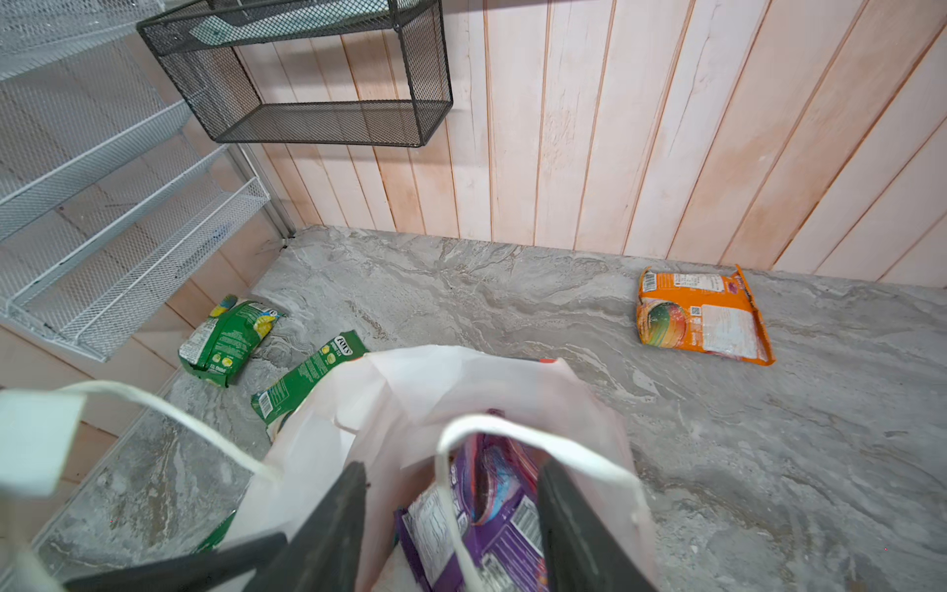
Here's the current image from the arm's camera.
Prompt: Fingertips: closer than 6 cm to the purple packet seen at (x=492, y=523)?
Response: Nope.

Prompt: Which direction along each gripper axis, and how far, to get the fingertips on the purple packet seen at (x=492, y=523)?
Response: Right: 3.0 cm, down: 13.9 cm, forward: 6.8 cm.

